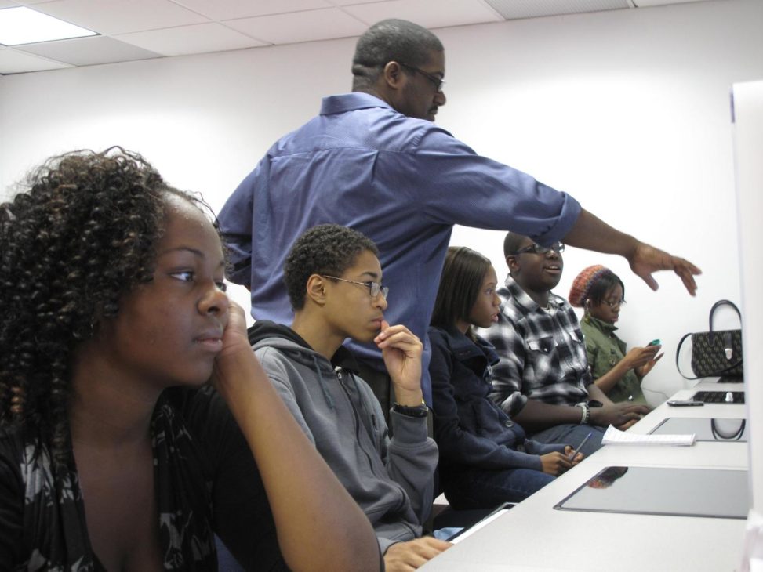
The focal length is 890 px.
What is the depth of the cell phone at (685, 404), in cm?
272.1
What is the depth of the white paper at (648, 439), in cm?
193.3
